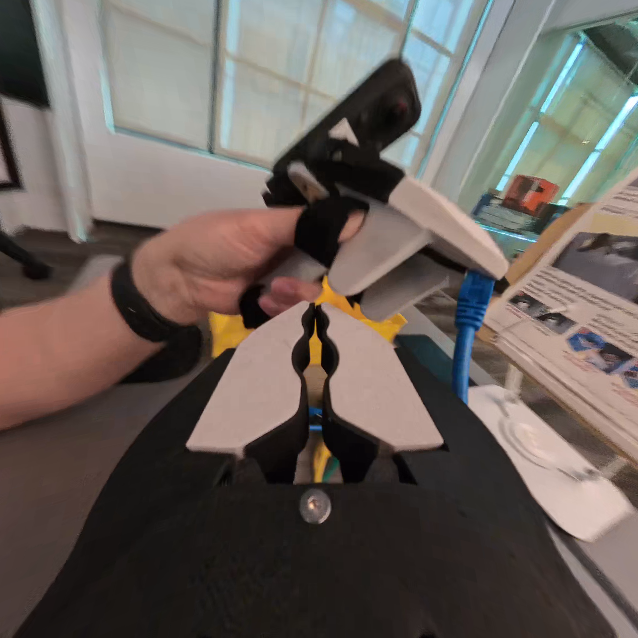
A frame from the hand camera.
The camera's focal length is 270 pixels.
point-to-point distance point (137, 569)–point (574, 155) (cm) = 582.4
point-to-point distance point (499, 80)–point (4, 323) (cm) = 379.9
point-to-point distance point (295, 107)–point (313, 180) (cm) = 288.8
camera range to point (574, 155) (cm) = 385.0
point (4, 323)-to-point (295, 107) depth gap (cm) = 217.5
